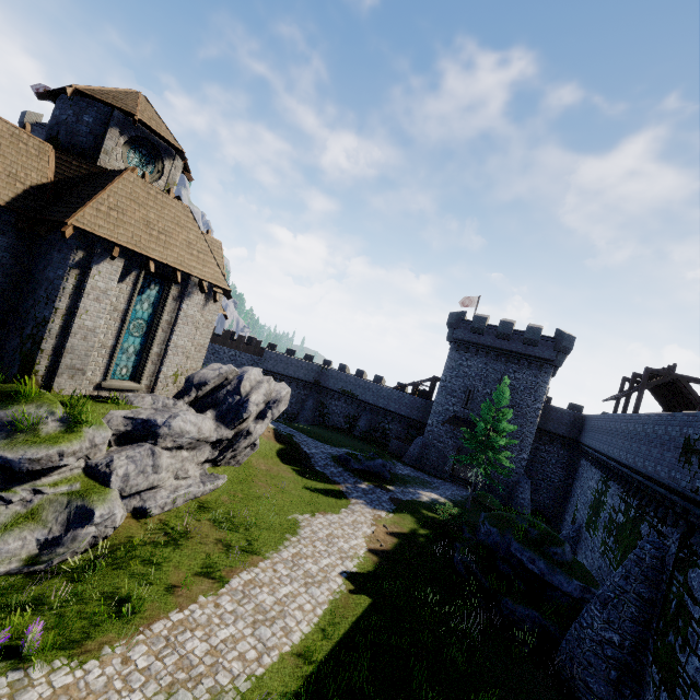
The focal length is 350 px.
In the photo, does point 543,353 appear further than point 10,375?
Yes

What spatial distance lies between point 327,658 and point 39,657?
23.1 ft

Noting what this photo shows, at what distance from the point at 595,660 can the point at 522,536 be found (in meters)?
5.76

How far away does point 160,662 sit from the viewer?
8.52 metres

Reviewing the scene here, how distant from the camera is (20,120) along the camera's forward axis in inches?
1369

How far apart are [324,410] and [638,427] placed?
117 ft

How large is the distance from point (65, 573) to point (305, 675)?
24.2 feet

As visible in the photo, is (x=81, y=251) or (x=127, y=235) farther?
(x=127, y=235)

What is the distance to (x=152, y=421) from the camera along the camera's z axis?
13.6 m

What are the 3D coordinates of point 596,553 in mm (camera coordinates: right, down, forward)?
(13598, 11246, 19297)

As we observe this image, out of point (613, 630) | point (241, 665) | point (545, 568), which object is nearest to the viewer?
point (241, 665)

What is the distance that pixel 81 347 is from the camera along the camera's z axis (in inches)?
507

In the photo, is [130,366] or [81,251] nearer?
[81,251]

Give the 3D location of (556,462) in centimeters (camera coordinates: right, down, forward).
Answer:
(2019, 1098, 3428)

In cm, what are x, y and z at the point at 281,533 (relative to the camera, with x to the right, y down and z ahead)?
(-309, 828, 1581)

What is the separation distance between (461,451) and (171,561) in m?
37.5

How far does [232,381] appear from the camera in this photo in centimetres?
1858

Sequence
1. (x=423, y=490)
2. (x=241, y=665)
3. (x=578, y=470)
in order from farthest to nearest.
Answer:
(x=578, y=470) → (x=423, y=490) → (x=241, y=665)

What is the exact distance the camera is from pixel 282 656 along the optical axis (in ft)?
32.1

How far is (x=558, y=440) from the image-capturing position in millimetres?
34500

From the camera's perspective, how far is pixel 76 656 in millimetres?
8023

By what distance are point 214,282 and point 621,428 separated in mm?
22961

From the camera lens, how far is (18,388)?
11281 millimetres
